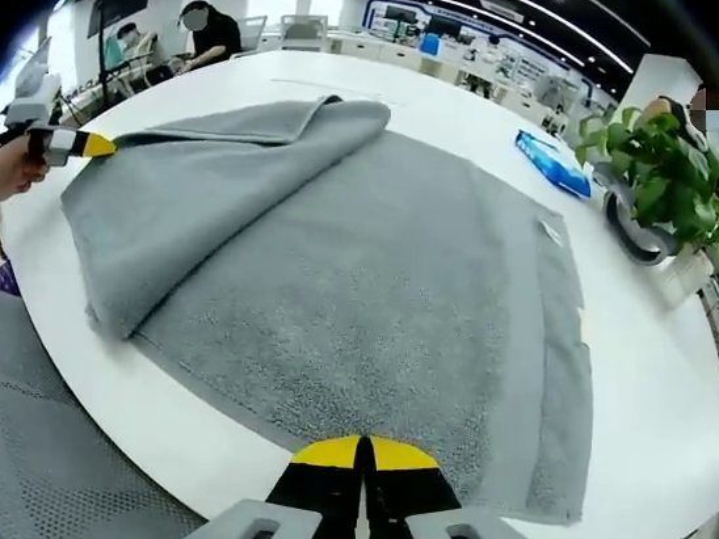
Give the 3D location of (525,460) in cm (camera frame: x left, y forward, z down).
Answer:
(-9.4, 10.6, 10.2)

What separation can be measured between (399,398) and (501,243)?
0.167m

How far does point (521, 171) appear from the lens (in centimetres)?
36.3

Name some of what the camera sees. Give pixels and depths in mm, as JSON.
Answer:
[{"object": "grey towel", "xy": [360, 261], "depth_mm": 173}]

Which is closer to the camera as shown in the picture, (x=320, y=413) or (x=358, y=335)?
(x=320, y=413)

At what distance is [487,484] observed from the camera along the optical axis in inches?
3.82

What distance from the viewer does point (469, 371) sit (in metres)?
0.137

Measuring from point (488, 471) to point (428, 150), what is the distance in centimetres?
32.6

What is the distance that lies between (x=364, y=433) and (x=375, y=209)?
158 millimetres

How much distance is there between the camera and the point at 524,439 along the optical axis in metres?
0.114

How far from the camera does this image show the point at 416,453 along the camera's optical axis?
0.272 feet

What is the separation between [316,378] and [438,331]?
0.074 meters

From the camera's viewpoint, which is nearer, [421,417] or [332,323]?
[421,417]

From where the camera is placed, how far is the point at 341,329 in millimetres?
141

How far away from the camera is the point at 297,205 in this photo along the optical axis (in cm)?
19.8

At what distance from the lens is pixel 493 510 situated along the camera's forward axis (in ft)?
0.286

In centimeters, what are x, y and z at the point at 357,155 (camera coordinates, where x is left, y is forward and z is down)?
(0.2, 26.4, -11.6)

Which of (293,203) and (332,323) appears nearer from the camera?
(332,323)
